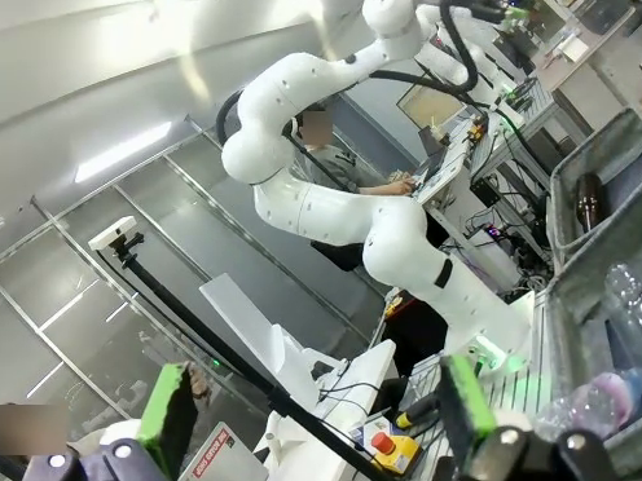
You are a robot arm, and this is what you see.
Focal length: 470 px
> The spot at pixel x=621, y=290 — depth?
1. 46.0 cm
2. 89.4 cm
1. 46.0 cm
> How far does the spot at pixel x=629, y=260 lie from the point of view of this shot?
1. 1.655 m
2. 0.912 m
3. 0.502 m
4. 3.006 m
3. 0.502 m
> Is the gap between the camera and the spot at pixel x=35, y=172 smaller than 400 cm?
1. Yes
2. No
1. Yes
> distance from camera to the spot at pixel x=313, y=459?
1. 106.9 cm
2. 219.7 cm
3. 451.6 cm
1. 106.9 cm
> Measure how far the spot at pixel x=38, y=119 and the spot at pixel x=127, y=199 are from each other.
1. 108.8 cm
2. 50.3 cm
1. 108.8 cm
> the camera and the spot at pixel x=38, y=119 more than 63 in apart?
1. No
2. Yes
2. Yes
